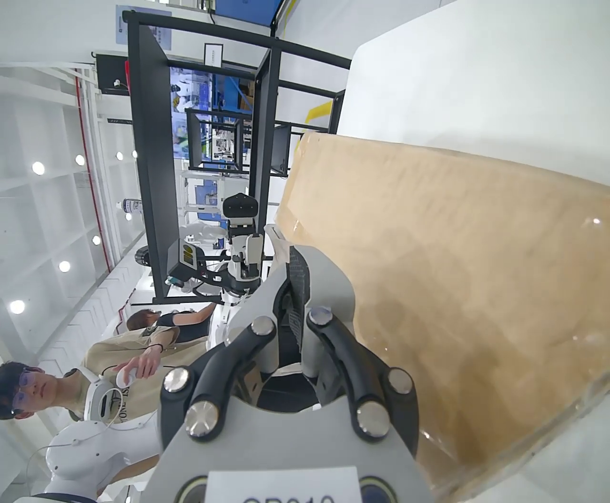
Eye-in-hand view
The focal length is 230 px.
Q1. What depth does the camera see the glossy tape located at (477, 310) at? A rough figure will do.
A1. 0.09 metres

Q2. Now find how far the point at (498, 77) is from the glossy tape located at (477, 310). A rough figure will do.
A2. 0.27 metres

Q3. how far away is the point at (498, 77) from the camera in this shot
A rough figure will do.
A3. 0.21 metres

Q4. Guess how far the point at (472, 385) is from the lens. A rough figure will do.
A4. 0.09 metres

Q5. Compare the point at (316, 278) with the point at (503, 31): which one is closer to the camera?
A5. the point at (316, 278)

